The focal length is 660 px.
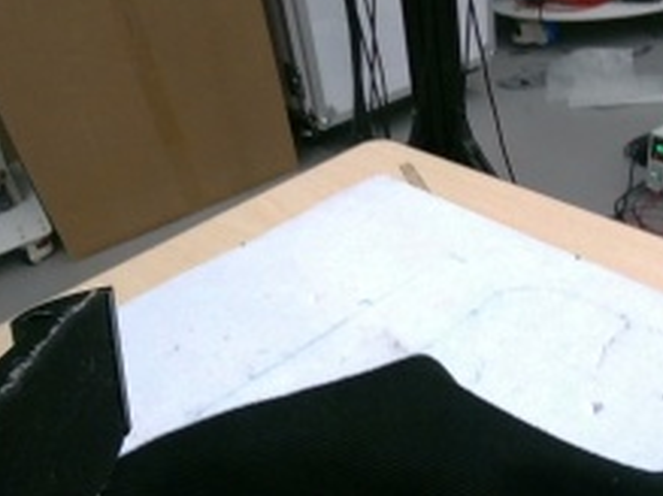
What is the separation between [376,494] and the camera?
0.328 ft

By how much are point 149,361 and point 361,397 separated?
31.3 cm

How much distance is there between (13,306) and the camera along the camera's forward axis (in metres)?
1.746

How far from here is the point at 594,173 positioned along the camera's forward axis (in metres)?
1.786

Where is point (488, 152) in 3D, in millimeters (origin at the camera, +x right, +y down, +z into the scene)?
(471, -283, 1984)

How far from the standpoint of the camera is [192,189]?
1.926 metres

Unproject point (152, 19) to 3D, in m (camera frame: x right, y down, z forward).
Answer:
(-0.448, -0.573, 1.686)

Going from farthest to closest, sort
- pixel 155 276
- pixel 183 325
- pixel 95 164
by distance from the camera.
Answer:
pixel 95 164, pixel 155 276, pixel 183 325

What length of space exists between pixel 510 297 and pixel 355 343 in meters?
0.094

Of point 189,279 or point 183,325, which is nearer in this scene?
point 183,325

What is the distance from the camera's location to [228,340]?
15.78 inches

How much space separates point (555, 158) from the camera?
1.898 m

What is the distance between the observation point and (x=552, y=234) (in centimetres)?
45.0

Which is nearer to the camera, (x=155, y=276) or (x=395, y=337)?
(x=395, y=337)

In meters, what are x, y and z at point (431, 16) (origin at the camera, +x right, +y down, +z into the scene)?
(0.187, -0.433, 1.255)

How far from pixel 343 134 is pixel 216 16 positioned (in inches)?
23.52

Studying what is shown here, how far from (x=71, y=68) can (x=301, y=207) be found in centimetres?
131.9

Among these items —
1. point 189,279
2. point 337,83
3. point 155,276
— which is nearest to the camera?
point 189,279

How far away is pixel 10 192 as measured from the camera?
2074 millimetres

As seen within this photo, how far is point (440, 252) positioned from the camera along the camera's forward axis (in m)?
0.436

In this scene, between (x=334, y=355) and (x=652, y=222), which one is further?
(x=652, y=222)

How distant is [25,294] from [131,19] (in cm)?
78.0

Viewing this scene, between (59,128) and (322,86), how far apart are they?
2.382 ft
